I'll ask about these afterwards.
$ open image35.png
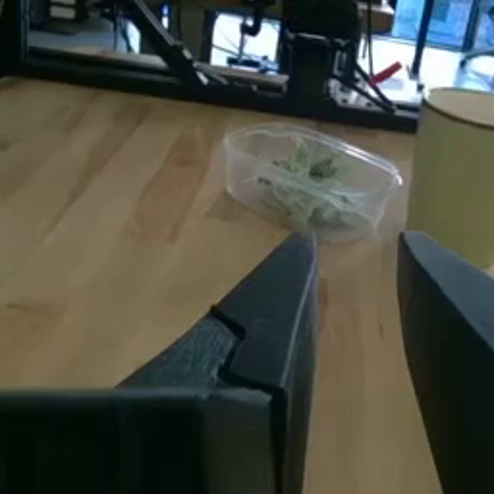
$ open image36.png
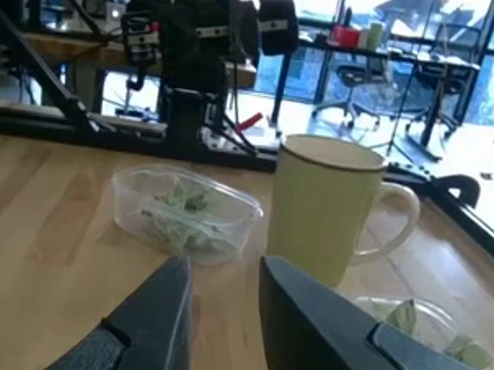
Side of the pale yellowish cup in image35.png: right.
